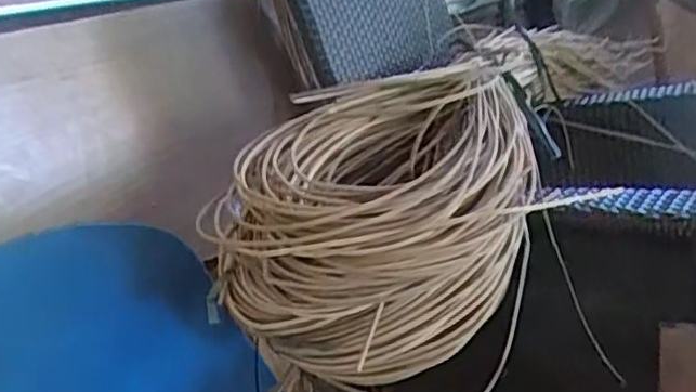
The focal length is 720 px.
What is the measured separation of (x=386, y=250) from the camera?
558 millimetres

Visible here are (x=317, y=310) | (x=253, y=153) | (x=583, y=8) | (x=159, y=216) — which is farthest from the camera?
(x=583, y=8)

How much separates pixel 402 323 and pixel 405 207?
11.4cm

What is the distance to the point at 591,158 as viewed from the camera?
116.1 cm

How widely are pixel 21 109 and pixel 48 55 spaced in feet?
0.216

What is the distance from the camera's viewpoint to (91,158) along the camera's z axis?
88.0 cm

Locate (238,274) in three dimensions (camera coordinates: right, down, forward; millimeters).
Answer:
(-96, 69, 643)

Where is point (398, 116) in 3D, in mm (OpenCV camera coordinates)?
(54, -84, 760)

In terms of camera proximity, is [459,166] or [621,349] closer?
[459,166]

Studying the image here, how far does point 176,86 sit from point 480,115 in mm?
437

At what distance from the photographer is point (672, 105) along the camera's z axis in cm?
109.1

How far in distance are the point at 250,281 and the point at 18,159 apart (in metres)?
0.335

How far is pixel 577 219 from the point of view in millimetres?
758

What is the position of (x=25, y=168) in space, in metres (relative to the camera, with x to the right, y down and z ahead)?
(-0.353, -0.030, 0.808)

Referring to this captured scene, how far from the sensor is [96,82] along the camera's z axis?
2.837 feet

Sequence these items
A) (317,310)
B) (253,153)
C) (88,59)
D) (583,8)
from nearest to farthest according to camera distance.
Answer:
1. (317,310)
2. (253,153)
3. (88,59)
4. (583,8)

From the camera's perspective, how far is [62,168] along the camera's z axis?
33.00 inches

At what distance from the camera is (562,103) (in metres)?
1.156

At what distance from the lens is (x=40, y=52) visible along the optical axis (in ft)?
2.609

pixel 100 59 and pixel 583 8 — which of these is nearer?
pixel 100 59

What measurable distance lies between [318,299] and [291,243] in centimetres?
6.0

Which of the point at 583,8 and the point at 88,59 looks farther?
the point at 583,8

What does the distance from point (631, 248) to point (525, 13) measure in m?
1.953
